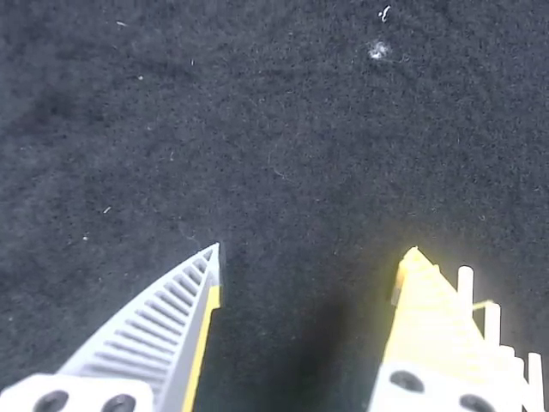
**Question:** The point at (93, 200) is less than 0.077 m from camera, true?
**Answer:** Nope.

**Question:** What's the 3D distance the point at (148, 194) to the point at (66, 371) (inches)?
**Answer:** About 2.8 in apart.

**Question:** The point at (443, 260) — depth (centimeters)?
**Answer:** Around 17.4 cm.

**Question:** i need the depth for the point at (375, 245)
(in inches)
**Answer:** It's roughly 6.5 in from the lens.

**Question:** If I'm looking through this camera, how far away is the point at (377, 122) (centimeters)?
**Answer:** Estimated at 16.8 cm.

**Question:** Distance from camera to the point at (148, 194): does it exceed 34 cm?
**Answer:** Nope.

